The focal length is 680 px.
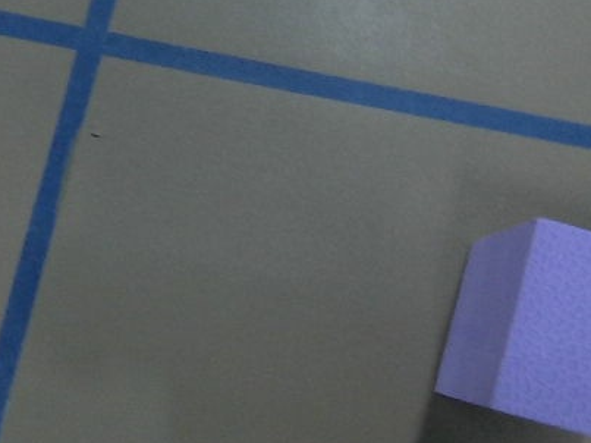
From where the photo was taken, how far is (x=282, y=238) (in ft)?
0.840

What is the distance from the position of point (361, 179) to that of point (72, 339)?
0.123m

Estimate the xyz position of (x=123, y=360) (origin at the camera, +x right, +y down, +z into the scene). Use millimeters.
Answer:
(-63, 51, 245)

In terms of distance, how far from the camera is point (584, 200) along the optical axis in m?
0.267

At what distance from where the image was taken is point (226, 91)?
0.861ft

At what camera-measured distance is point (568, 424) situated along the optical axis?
194mm

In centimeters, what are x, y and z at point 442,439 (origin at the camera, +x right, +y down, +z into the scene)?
(5.3, 8.0, 25.0)

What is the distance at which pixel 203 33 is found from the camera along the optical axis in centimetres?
26.5

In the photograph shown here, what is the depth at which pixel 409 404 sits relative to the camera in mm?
251

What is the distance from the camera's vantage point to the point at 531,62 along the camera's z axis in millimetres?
274

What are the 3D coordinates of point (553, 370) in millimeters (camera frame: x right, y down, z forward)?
(73, 42, 196)

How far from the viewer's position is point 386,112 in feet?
0.873

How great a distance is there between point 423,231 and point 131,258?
0.111m

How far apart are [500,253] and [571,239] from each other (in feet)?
0.088

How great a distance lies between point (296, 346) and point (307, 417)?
0.026m

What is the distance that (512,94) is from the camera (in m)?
0.271

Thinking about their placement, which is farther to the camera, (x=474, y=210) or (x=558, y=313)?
(x=474, y=210)

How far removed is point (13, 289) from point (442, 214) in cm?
16.3

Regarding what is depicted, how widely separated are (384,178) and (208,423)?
11.3 centimetres

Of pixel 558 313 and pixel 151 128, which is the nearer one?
pixel 558 313
